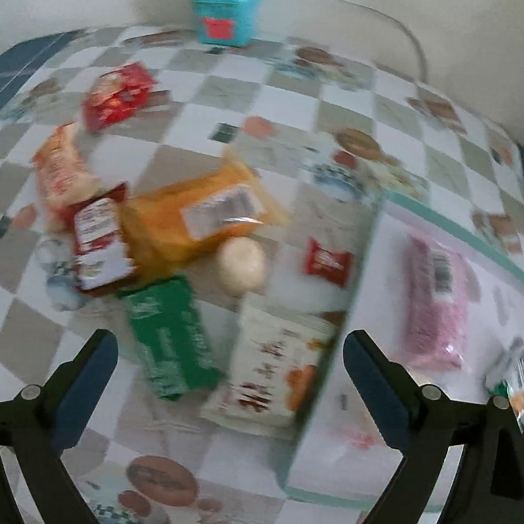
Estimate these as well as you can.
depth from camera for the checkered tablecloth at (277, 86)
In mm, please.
Approximately 284 millimetres
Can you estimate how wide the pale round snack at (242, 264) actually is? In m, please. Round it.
Approximately 0.03 metres
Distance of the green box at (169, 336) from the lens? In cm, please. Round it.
Approximately 17 centimetres
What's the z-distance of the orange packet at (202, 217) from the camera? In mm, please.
Approximately 176 millimetres
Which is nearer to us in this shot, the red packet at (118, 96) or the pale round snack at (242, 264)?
The pale round snack
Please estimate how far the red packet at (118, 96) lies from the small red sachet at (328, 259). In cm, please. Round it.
Approximately 26 centimetres
